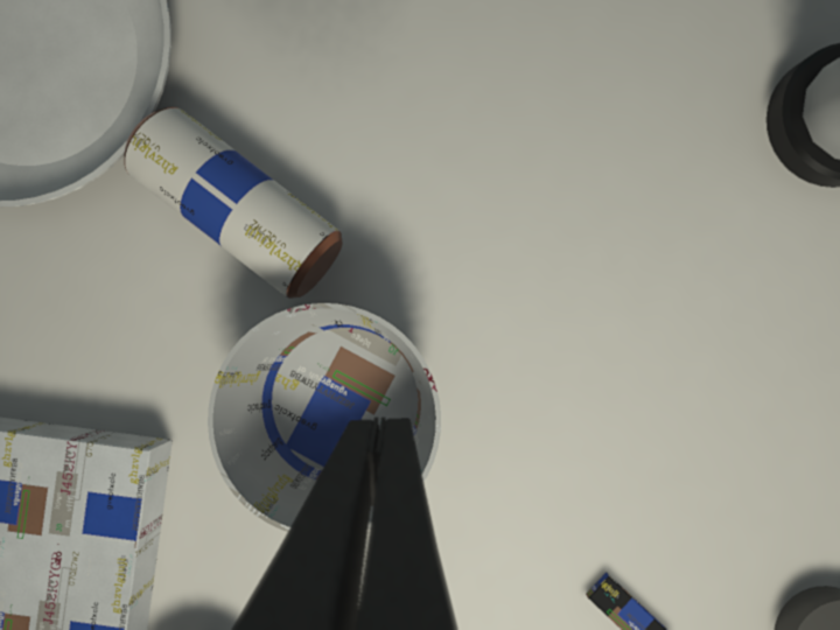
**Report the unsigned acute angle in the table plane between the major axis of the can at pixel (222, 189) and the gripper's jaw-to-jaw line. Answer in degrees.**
40

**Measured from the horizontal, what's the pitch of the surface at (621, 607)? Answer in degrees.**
0

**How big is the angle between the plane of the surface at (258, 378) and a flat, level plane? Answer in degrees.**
81

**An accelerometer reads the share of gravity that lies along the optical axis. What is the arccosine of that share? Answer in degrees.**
1

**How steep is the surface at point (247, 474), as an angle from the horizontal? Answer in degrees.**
82

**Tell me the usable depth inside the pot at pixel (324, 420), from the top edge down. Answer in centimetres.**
7.4

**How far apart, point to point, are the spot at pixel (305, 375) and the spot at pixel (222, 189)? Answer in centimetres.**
12.8

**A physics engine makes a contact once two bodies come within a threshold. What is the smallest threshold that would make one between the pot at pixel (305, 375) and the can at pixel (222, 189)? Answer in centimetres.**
1.7

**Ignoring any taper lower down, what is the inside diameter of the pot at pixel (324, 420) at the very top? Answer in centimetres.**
11.9

